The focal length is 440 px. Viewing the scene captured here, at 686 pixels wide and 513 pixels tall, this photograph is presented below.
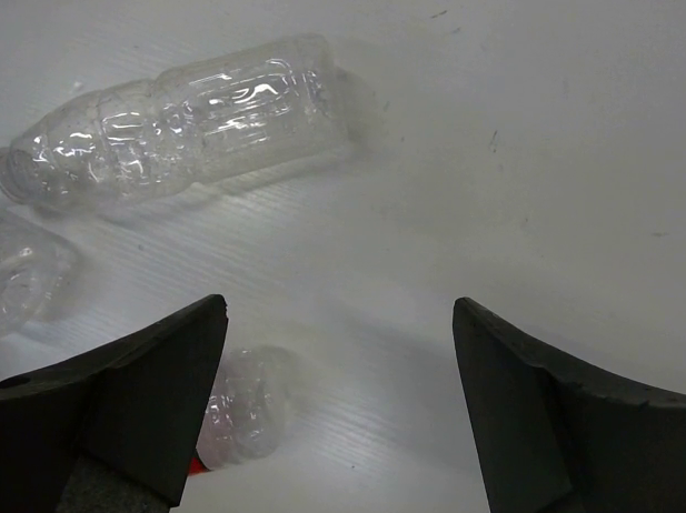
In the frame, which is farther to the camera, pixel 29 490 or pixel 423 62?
pixel 423 62

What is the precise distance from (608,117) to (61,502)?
31.7cm

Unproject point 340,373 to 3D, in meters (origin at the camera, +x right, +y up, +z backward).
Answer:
(-0.001, -0.074, -0.279)

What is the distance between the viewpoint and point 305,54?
10.55 inches

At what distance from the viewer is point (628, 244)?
10.67 inches

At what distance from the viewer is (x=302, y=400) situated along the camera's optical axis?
11.02 inches

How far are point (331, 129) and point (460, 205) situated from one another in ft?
0.309

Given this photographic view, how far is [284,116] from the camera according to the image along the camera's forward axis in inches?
10.63

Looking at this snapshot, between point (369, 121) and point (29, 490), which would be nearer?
point (29, 490)

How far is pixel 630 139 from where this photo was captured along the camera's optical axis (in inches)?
10.56

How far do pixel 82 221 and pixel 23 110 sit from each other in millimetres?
79

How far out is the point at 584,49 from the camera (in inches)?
10.50

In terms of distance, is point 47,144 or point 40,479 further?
point 47,144

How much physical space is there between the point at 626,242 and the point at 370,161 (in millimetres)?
171

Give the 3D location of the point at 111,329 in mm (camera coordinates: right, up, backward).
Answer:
(-147, -46, -280)

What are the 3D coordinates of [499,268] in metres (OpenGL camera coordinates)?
(0.099, -0.007, -0.273)

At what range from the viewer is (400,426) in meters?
0.280

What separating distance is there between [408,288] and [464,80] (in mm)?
135

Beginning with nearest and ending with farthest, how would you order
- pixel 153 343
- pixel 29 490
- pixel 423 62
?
1. pixel 29 490
2. pixel 153 343
3. pixel 423 62

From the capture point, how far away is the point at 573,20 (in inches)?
10.47

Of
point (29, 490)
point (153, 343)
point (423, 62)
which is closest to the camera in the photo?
point (29, 490)

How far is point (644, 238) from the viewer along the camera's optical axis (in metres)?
0.271

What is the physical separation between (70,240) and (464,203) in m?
0.250
